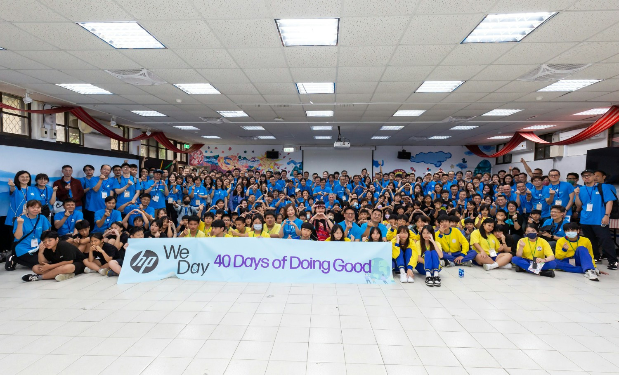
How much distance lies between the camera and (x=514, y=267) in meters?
4.72

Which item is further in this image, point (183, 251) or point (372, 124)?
point (372, 124)

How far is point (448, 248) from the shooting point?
4828 millimetres

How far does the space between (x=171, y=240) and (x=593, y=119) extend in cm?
1014

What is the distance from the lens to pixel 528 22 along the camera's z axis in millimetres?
2998

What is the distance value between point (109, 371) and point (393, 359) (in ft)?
6.87

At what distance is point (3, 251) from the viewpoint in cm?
506

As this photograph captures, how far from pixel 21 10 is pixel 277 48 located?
8.38ft

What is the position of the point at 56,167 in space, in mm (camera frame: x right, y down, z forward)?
(-5369, -429, 6098)

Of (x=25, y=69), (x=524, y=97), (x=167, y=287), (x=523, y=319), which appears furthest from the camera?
(x=524, y=97)

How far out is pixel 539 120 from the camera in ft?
24.9

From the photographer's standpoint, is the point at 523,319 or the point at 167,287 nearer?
the point at 523,319

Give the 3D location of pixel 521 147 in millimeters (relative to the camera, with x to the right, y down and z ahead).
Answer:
(7600, -1436, 10312)

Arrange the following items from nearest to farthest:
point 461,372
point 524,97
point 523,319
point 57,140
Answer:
point 461,372 → point 523,319 → point 524,97 → point 57,140

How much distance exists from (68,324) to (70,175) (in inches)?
172

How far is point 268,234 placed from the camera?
15.4ft

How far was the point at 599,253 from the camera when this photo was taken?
5312mm

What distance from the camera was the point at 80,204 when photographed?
607cm

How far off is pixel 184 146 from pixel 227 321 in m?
12.0

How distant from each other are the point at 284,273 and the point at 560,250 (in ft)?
14.3

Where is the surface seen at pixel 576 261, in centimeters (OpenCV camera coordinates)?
(413, 114, 445)

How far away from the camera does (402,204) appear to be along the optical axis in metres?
6.48

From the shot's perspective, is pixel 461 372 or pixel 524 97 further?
pixel 524 97
